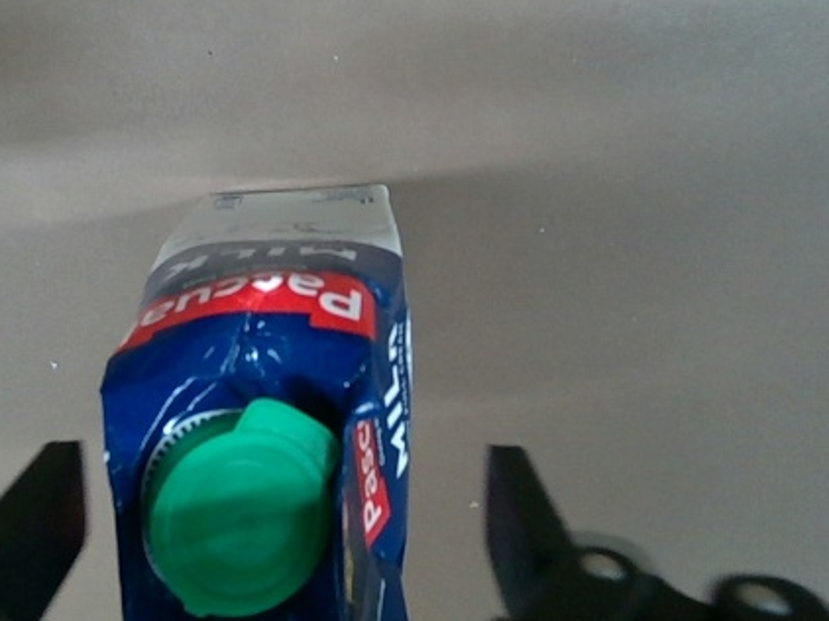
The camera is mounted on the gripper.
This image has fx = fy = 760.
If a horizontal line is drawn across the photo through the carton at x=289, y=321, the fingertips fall below it.
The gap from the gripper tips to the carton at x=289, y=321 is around 0.05 meters.
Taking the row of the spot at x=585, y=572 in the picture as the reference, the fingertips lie above it.
